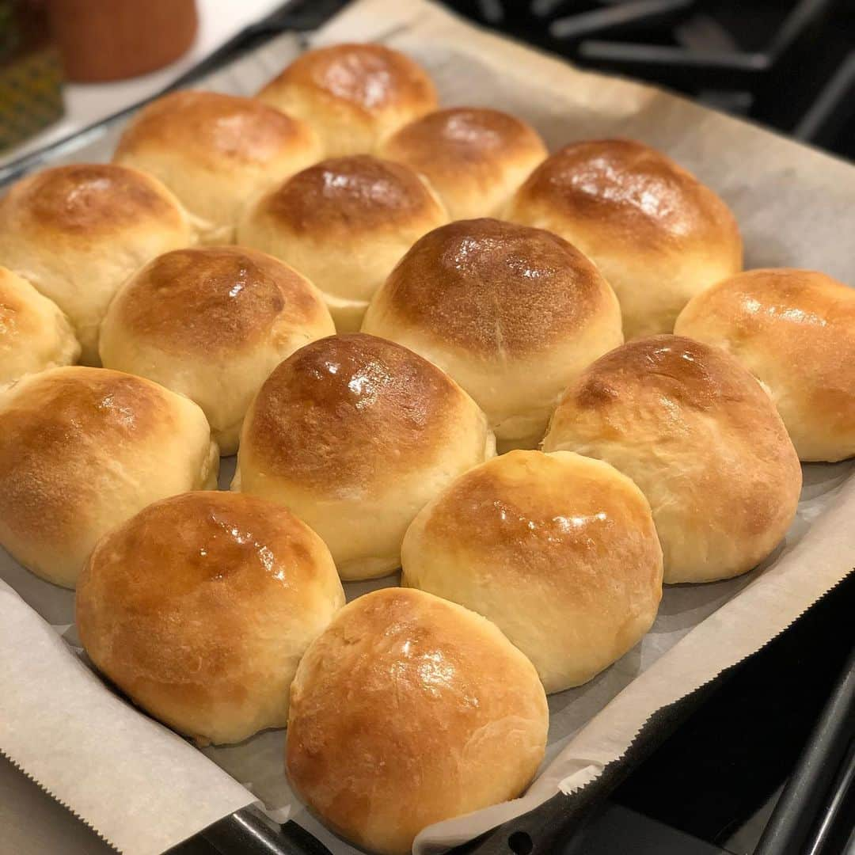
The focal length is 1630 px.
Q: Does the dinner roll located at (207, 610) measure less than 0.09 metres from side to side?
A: Yes.
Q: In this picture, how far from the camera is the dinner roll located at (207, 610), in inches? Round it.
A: 17 inches, roughly.
